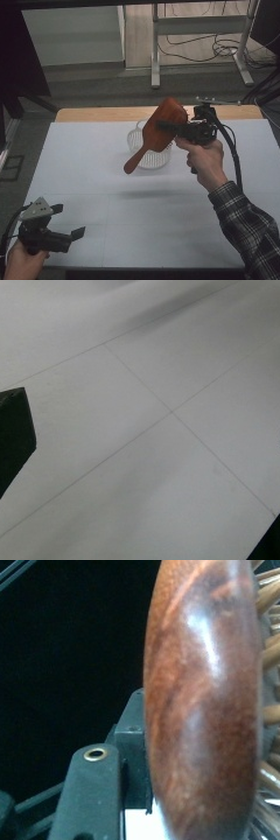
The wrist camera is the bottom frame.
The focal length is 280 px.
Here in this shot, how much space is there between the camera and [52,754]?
1245 mm

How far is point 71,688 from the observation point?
3.960ft

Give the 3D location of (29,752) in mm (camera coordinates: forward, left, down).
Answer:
(1202, 433, 210)

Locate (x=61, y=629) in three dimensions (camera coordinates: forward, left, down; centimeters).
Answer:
(111.9, 29.2, -27.1)

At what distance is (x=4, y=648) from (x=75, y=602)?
0.302 metres

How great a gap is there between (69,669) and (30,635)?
0.607ft

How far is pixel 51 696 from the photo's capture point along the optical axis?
118.2 cm

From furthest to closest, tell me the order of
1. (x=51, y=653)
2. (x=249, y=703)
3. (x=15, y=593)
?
1. (x=51, y=653)
2. (x=15, y=593)
3. (x=249, y=703)

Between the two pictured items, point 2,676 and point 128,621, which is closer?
point 2,676

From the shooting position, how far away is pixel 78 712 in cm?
124.7

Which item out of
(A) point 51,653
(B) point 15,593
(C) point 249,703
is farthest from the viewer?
(A) point 51,653

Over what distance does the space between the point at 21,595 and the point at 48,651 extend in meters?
0.208

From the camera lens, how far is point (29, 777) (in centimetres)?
122.0

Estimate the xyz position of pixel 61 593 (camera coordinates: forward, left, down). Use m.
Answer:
(1.081, 0.284, -0.396)

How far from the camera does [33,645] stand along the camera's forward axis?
43.12 inches

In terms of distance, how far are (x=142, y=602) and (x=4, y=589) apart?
517 millimetres

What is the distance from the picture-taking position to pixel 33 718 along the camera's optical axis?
46.31 inches

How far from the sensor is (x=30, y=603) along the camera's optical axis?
1.045 metres

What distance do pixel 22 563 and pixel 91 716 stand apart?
627 millimetres

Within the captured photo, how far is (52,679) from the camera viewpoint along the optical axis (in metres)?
1.164

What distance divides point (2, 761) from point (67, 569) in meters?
0.763

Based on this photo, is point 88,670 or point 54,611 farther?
point 88,670

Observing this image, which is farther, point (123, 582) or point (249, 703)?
point (123, 582)
